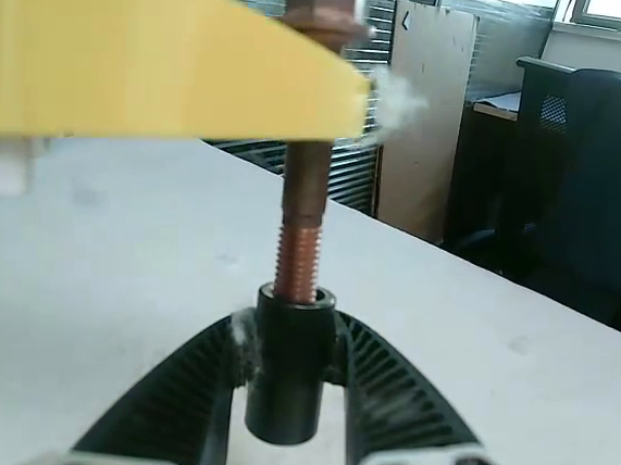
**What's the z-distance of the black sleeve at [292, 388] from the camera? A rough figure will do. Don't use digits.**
twelve centimetres

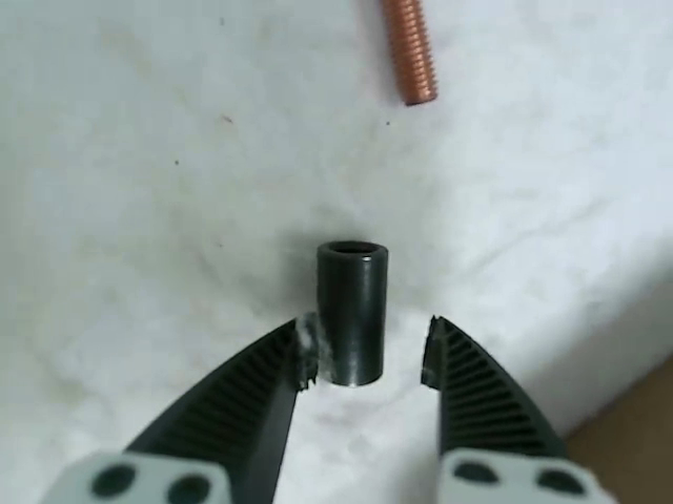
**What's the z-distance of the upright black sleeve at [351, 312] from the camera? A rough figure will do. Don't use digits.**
twelve centimetres

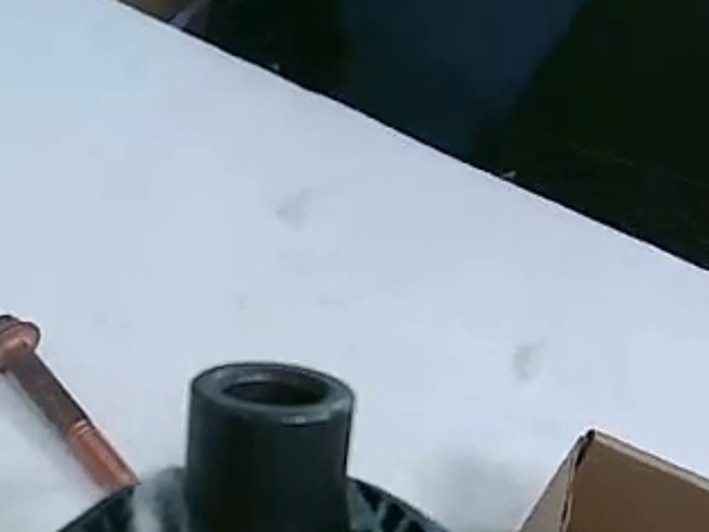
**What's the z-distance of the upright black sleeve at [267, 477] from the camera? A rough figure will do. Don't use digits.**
eleven centimetres

